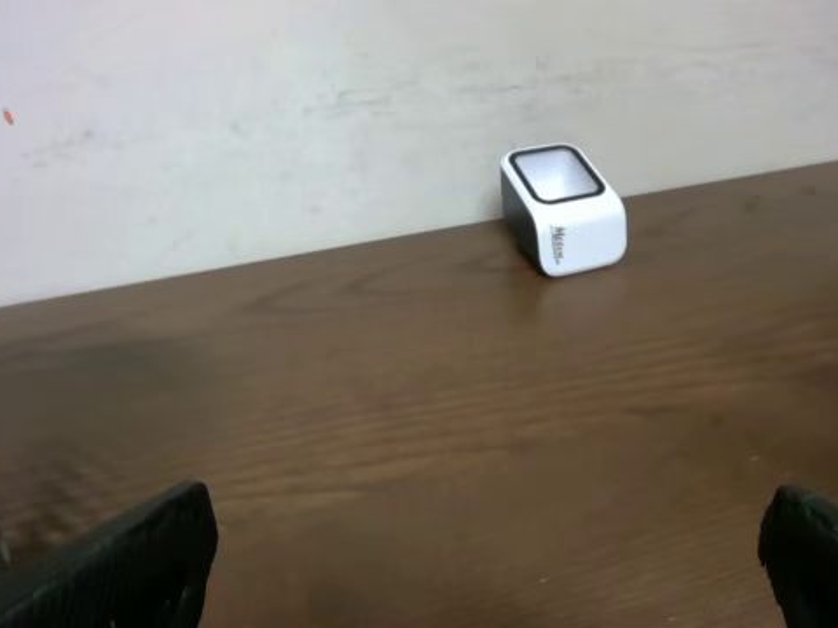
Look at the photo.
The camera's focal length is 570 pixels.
(1) How much farther forward along the gripper's pointing direction is the white barcode scanner located at (563, 208) than the fingertips? Answer in mm. Roughly is fine. Write numbers in words.
Solution: four hundred fifteen millimetres
(2) Give the horizontal offset in the image from the fingertips to the white barcode scanner located at (563, 208). Answer in mm. Roughly is fine. Write numbers in words.
Solution: sixty-eight millimetres to the right
